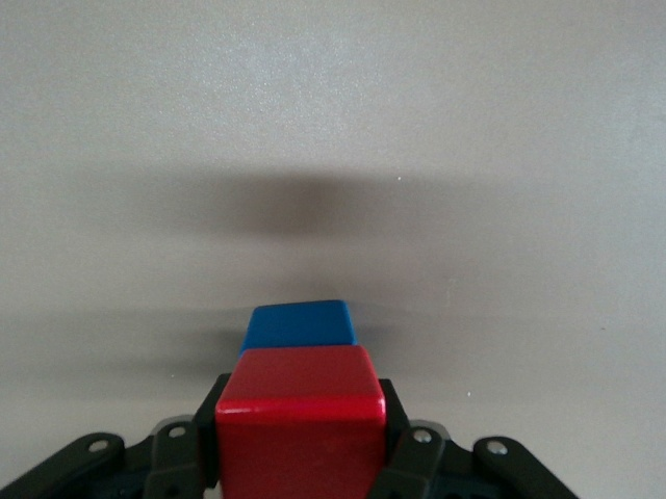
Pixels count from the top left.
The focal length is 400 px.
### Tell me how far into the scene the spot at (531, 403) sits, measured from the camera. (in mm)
239

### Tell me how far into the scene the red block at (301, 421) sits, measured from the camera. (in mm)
118

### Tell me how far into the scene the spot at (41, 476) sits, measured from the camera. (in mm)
96

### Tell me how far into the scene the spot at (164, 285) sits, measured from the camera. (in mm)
204

